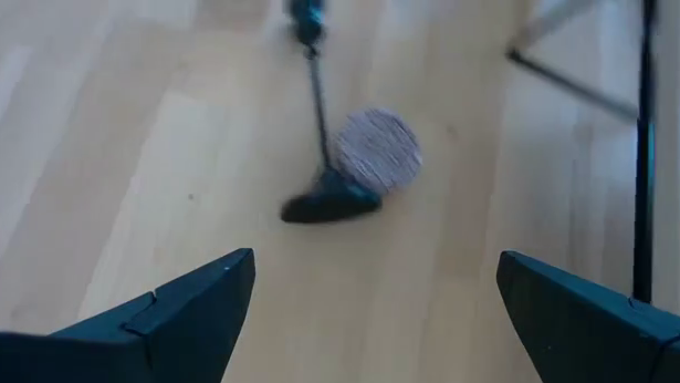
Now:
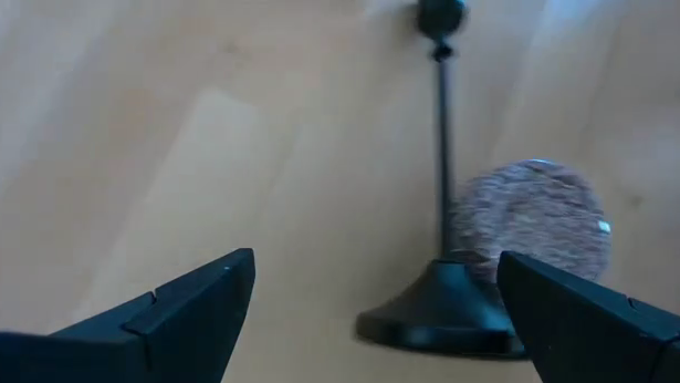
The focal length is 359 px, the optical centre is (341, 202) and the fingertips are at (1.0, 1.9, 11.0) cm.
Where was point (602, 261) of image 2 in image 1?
[416, 166]
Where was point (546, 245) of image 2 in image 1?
[383, 159]
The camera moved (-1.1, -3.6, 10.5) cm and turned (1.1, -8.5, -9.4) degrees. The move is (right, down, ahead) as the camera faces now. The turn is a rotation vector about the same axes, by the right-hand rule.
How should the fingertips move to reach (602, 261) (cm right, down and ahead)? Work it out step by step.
Match in image 1: (416, 166)
Lens distortion: small
Without the rotation = (416, 166) rotated by (-1.1, 8.5, 9.4) degrees = (478, 189)
Parallax in x = 478 - 602 = -124 px
Pixels from centre = 478 - 341 = 137 px
Depth = (focal length · move right - pixels from centre · move ahead) / parallax = (359 · (-1.1) - 137 · 10.5) / (-124) = (-394.9 - 1438.5) / (-124) = -1833.4 / (-124) = 14.8 cm
Right of the camera ≈ 10.9 cm
Down from the camera ≈ 2.5 cm
From the fingertips = (right, down, depth) - fingertips = (10.9, 2.5, 14.8) - (1.0, 1.9, 11.0) = (9.9, 0.6, 3.8) cm
Would closing now pinch that exact spot? no
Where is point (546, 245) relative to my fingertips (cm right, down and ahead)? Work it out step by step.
Match in image 1: (383, 159)
Lens distortion: small
Without the rotation = (383, 159) rotated by (-1.1, 8.5, 9.4) degrees = (444, 177)
Parallax in x = 444 - 546 = -102 px
Pixels from centre = 444 - 341 = 103 px
Depth = (focal length · move right - pixels from centre · move ahead) / parallax = (359 · (-1.1) - 103 · 10.5) / (-102) = (-394.9 - 1081.5) / (-102) = -1476.4 / (-102) = 14.5 cm
Right of the camera = (x - centre x) · depth / focal length = (546 - 341) · 14.5 / 359 = 8.3 cm
Down from the camera = (y - centre y) · depth / focal length = (245 - 202) · 14.5 / 359 = 1.7 cm
From the fingertips = (right, down, depth) - fingertips = (8.3, 1.7, 14.5) - (1.0, 1.9, 11.0) = (7.3, -0.2, 3.5) cm
Would closing now pinch that exact spot? no
